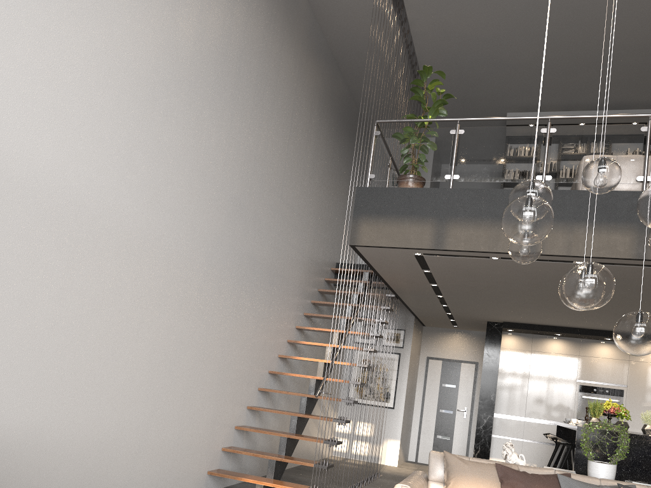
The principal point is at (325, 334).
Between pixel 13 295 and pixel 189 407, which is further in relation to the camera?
pixel 189 407

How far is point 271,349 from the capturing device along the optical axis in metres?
6.93

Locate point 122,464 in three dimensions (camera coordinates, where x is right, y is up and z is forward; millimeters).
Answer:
(-1587, -1013, 4348)

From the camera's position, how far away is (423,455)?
10691 millimetres

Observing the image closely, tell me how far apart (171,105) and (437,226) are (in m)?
2.57

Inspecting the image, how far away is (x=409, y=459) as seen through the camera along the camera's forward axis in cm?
1079

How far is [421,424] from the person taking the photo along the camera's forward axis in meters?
10.8

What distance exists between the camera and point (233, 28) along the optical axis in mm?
5310

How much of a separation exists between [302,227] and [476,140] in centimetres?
282

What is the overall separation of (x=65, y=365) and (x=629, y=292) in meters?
5.53

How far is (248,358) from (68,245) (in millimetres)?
2947

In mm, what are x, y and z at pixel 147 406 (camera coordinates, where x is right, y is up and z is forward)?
(-1468, -592, 4582)

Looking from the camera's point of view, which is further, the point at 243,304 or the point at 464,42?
the point at 464,42

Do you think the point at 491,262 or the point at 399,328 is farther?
the point at 399,328

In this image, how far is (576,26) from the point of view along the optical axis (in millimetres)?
6775

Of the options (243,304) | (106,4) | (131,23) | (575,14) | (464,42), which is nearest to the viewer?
(106,4)

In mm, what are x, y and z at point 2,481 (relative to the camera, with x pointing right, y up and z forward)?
(-1913, -869, 3293)

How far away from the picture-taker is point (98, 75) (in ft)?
12.2

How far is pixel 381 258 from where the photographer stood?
233 inches

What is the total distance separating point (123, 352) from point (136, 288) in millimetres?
505

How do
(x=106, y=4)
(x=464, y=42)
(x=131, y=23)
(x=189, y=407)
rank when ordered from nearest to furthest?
(x=106, y=4) → (x=131, y=23) → (x=189, y=407) → (x=464, y=42)

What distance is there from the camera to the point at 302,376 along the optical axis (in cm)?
675

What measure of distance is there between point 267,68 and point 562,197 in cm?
341
